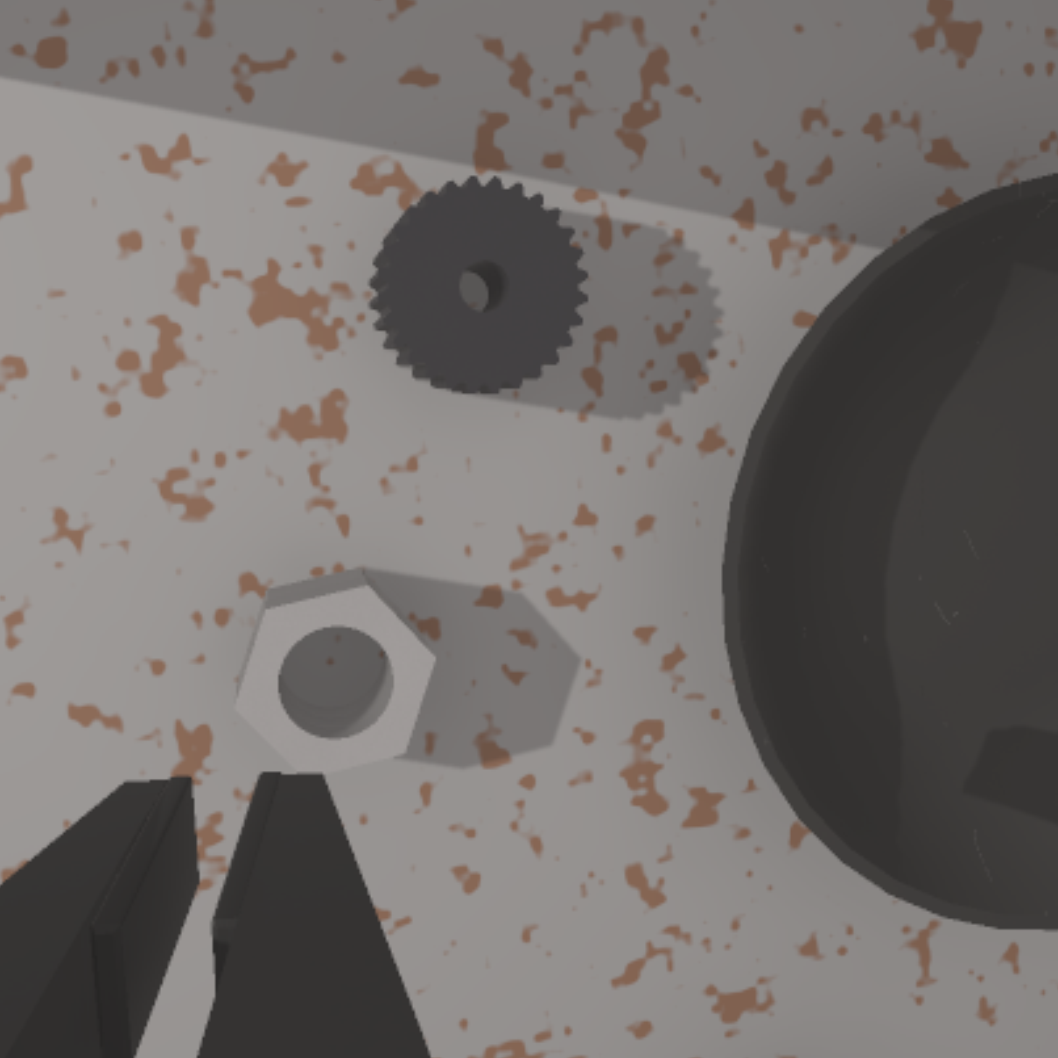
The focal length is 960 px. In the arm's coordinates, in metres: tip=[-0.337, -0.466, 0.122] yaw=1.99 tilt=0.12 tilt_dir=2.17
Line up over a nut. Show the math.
Nut: pixel (347, 723)
Spot straight below the gripper: (251, 625)
Gap right in the picture: about 0.017 m
Gap up in the picture: about -0.018 m
Picture right, in the arm's axes = (cos(yaw), sin(yaw)) = (cos(1.99), sin(1.99)) = (-0.407, 0.913)
Picture up, in the arm's axes = (-sin(yaw), cos(yaw)) = (-0.913, -0.407)
Move = gap right * picture right + gap up * picture up = 0.017 * (-0.407, 0.913) + (-0.018) * (-0.913, -0.407) = (0.010, 0.023) m
Target = tip + move = (-0.337, -0.466) + (0.010, 0.023) = (-0.327, -0.443) m
Distance to move = sqrt(0.010^2 + 0.023^2) = 0.025 m
Lined up before moving (within 0.02 m)? 0.025 >= 0.02, so no
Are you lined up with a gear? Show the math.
Gear: pixel (510, 274)
Spot straight below the gripper: (251, 625)
Gap right in the picture: about 0.049 m
Gap up in the picture: about 0.064 m
Picture right, in the arm's axes = (cos(yaw), sin(yaw)) = (cos(1.99), sin(1.99)) = (-0.407, 0.913)
Picture up, in the arm's axes = (-sin(yaw), cos(yaw)) = (-0.913, -0.407)
Move = gap right * picture right + gap up * picture up = 0.049 * (-0.407, 0.913) + 0.064 * (-0.913, -0.407) = (-0.078, 0.019) m
Target = tip + move = (-0.337, -0.466) + (-0.078, 0.019) = (-0.415, -0.447) m
Distance to move = sqrt((-0.078)^2 + 0.019^2) = 0.080 m
Lined up (within 0.02 m)? 0.080 >= 0.02, so no
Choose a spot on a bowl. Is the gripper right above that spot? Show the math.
Bowl: pixel (1012, 557)
Spot straight below the gripper: (251, 625)
Gap right in the picture: about 0.159 m
Gap up in the picture: about 0.003 m
Picture right, in the arm's axes = (cos(yaw), sin(yaw)) = (cos(1.99), sin(1.99)) = (-0.407, 0.913)
Picture up, in the arm's axes = (-sin(yaw), cos(yaw)) = (-0.913, -0.407)
Move = gap right * picture right + gap up * picture up = 0.159 * (-0.407, 0.913) + 0.003 * (-0.913, -0.407) = (-0.067, 0.144) m
Target = tip + move = (-0.337, -0.466) + (-0.067, 0.144) = (-0.404, -0.322) m
Distance to move = sqrt((-0.067)^2 + 0.144^2) = 0.159 m
Lined up (within 0.02 m)? 0.159 >= 0.02, so no
